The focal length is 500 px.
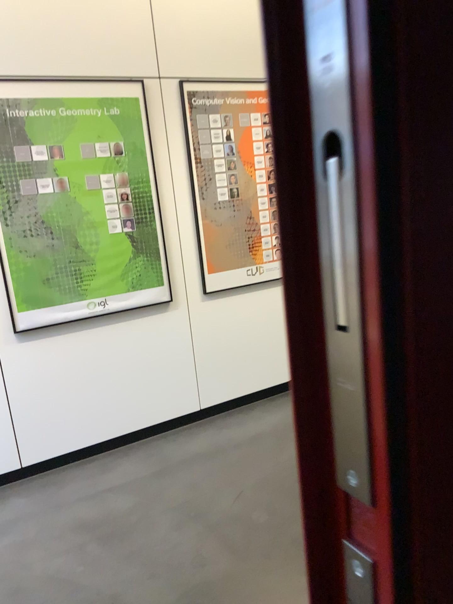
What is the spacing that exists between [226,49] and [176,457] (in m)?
2.46

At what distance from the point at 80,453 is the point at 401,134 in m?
3.07

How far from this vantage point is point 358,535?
32 cm

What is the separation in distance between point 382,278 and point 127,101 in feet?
9.34

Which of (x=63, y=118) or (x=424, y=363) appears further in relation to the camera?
(x=63, y=118)

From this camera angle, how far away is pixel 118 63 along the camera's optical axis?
279cm

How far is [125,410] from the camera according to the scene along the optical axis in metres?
3.09

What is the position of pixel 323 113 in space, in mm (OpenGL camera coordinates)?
(55, 102, -280)

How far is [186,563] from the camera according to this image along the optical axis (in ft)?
6.61

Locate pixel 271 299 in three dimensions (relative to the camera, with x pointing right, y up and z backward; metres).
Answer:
(0.32, -0.03, -3.51)

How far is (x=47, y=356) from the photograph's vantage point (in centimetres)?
280

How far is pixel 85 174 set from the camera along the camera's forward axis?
2.76 meters

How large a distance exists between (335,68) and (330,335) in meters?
0.14

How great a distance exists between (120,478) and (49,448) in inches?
19.5

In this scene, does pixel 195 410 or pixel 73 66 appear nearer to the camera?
pixel 73 66

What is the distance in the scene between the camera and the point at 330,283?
10.9 inches

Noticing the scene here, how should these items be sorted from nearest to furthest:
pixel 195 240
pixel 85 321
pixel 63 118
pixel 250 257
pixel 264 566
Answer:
pixel 264 566 < pixel 63 118 < pixel 85 321 < pixel 195 240 < pixel 250 257

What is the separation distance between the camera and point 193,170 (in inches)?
121

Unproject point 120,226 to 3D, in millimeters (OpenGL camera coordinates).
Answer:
(-606, 397, -2891)

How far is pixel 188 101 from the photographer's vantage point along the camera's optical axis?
3.01m

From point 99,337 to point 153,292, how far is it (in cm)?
41

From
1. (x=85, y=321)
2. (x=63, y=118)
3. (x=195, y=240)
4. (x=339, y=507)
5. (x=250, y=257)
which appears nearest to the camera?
(x=339, y=507)
